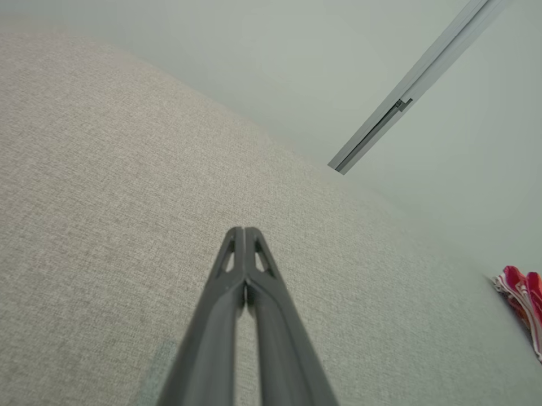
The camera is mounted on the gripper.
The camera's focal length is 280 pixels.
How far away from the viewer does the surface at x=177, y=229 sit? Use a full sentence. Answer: The surface at x=177, y=229 has a depth from the camera of 200 millimetres.
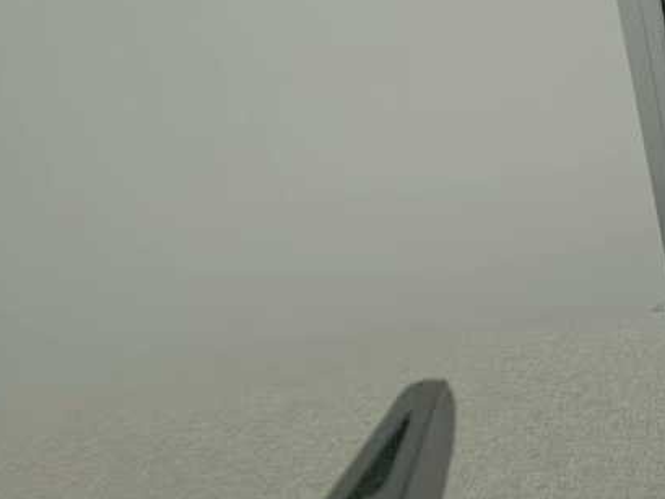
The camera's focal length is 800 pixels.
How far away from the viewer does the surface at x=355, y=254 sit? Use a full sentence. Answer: The surface at x=355, y=254 has a depth from the camera of 823 millimetres.
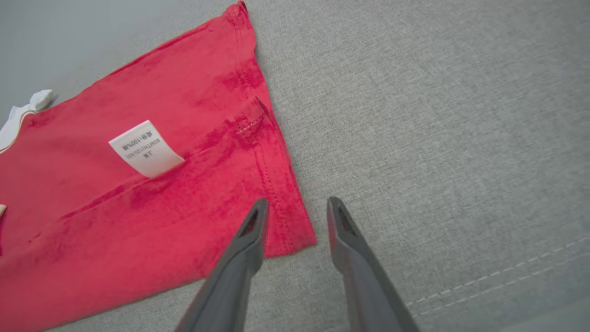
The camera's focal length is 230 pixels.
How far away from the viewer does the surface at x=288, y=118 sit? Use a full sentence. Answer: The surface at x=288, y=118 has a depth from the camera of 147 millimetres.
